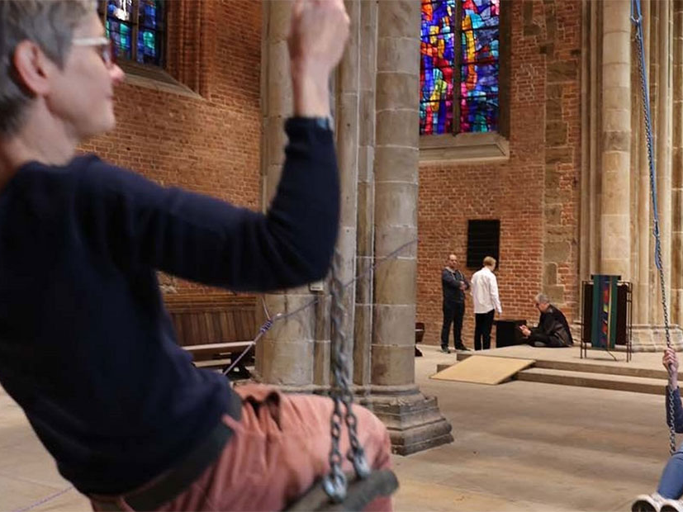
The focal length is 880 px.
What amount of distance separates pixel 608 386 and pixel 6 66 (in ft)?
31.2

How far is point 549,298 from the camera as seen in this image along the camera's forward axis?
14021 millimetres

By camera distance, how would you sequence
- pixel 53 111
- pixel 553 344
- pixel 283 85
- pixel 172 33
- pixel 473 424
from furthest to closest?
pixel 172 33, pixel 553 344, pixel 473 424, pixel 283 85, pixel 53 111

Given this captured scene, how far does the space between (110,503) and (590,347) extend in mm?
10626

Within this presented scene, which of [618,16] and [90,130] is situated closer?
[90,130]

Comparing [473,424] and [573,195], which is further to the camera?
[573,195]

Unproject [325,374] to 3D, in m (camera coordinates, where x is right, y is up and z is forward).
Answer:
(-0.11, -0.81, 6.01)

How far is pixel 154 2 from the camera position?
14234 millimetres

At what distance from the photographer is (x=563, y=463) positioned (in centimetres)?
586

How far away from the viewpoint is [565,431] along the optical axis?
278 inches

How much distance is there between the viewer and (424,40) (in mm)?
15999

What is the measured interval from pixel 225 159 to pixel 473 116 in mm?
4371

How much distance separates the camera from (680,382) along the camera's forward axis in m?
9.69

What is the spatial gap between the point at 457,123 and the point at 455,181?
1.06 m

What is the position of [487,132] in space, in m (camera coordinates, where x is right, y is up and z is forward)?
(2.51, 2.12, 15.18)

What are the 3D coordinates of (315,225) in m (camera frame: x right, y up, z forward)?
(-0.03, 0.03, 0.95)

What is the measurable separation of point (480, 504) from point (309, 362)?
1.61 m

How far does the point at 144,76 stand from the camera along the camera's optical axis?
1366 centimetres

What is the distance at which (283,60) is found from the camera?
5.76 meters

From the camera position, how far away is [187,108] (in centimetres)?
1416

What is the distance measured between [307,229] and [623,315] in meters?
10.4

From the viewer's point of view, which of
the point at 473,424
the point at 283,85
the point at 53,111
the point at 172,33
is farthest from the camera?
the point at 172,33

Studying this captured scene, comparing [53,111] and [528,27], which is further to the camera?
[528,27]
